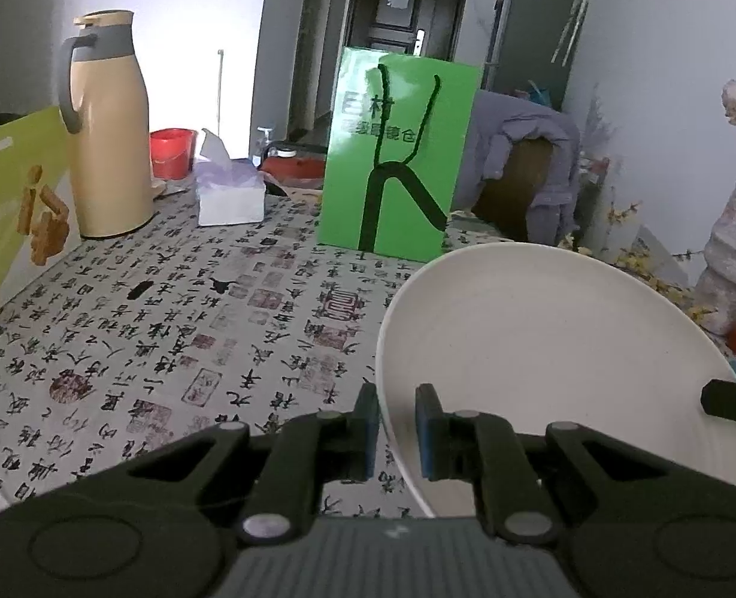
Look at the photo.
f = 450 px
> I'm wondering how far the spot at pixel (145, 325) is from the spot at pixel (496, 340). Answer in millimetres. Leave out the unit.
379
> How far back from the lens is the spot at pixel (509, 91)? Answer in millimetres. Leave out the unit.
2812
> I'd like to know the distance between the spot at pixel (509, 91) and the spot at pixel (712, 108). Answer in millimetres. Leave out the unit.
1926
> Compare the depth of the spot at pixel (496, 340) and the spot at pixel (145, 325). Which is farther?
spot at pixel (145, 325)
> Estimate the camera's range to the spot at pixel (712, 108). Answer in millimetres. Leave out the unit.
1080
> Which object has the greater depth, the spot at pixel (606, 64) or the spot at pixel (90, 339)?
spot at pixel (606, 64)
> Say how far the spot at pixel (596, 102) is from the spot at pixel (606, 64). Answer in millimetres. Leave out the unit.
245
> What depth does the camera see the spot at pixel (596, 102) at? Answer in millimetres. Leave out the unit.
2132
